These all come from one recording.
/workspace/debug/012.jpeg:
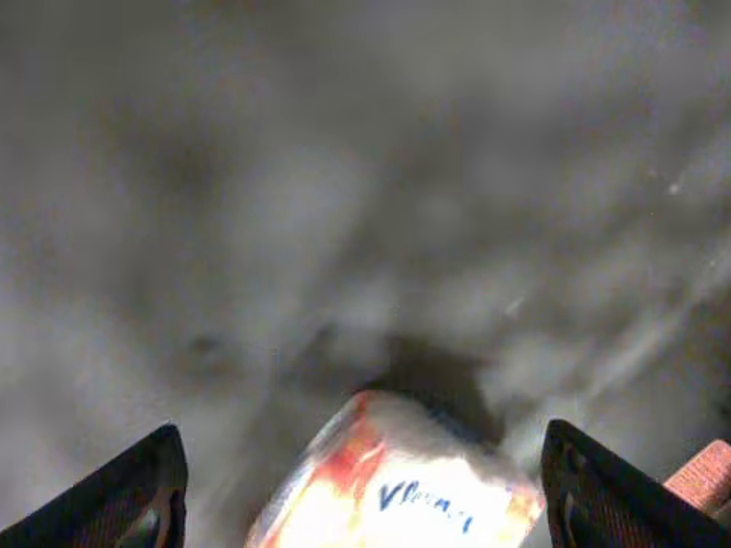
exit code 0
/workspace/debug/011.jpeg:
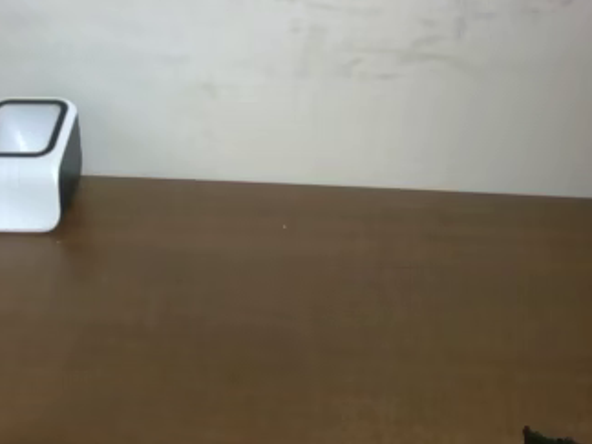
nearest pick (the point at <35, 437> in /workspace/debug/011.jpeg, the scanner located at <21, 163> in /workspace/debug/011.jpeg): point at <35, 437> in /workspace/debug/011.jpeg
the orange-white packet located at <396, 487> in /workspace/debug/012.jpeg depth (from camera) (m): 0.116
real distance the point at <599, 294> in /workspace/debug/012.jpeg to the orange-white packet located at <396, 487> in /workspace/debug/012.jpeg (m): 0.074
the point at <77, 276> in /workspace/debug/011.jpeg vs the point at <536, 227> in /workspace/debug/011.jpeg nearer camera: point at <77, 276> in /workspace/debug/011.jpeg
